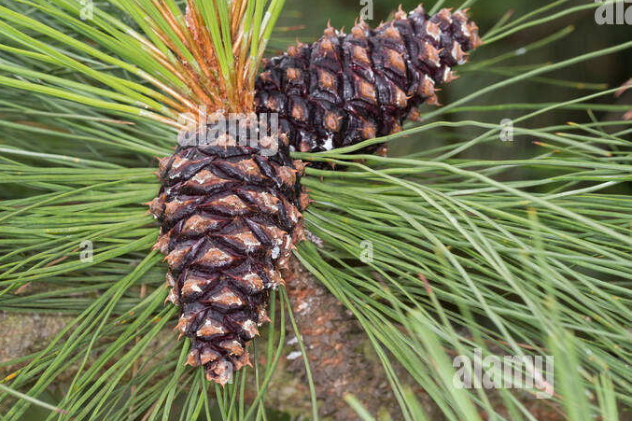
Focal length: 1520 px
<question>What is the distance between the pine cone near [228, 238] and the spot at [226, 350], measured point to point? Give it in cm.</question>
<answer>3.6</answer>
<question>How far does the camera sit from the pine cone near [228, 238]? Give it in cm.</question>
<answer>48.6</answer>
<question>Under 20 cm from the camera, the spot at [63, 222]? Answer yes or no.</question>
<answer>no</answer>
